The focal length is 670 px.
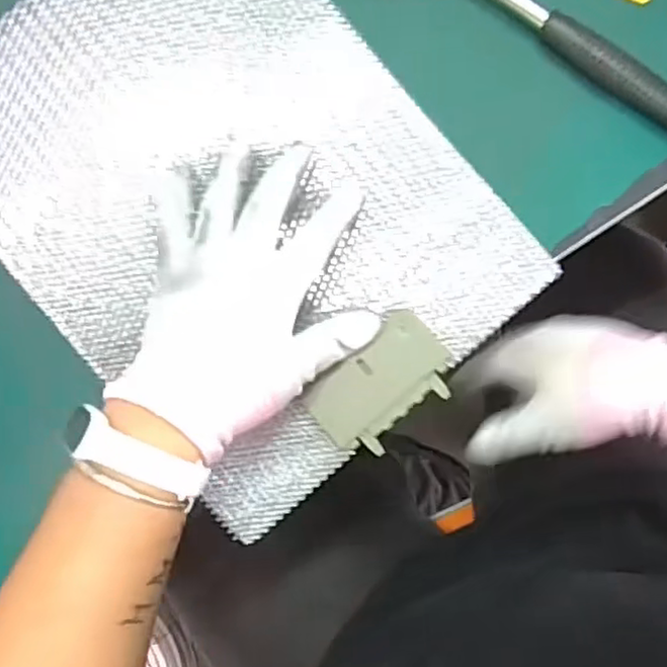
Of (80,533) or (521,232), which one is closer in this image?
(80,533)

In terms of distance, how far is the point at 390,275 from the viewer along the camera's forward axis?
404mm

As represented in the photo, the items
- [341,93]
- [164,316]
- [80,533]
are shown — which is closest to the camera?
[80,533]

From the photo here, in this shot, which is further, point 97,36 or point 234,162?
point 97,36

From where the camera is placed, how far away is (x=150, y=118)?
0.440 metres

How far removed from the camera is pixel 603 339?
0.395 metres

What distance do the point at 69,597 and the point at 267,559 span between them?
244 millimetres

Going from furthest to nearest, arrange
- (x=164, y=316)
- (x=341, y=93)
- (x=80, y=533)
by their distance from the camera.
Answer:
(x=341, y=93) → (x=164, y=316) → (x=80, y=533)

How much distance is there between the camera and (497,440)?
41.8 cm

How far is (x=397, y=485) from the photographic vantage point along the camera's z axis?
55.2 centimetres

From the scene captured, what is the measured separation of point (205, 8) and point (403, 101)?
13.2 centimetres

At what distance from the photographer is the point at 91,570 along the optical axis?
0.320 meters

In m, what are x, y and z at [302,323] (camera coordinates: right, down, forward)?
(-0.016, -0.004, 0.384)

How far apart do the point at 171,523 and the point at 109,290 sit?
0.522 feet

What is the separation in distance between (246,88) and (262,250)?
0.110 meters

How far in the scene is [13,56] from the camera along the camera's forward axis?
45.5 cm

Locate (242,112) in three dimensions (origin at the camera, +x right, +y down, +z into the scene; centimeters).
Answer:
(-5.1, -12.9, 43.2)

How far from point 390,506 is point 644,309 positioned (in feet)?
0.954

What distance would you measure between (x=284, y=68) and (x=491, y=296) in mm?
185

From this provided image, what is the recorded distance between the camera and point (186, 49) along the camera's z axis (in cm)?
44.3

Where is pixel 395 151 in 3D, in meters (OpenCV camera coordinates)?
(0.038, -0.105, 0.409)

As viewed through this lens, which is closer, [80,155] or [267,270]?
[267,270]

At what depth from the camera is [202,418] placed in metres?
0.352
